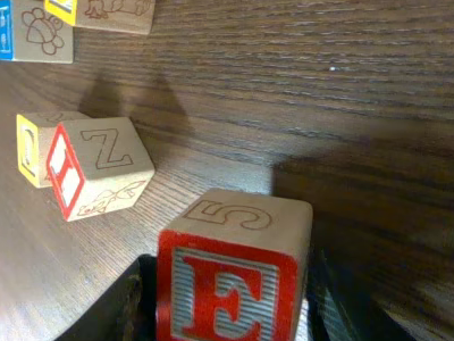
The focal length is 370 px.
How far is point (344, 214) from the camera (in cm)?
9.1
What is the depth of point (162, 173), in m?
0.148
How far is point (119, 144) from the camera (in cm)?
14.9
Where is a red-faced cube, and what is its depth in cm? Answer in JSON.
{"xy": [100, 166], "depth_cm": 13.7}
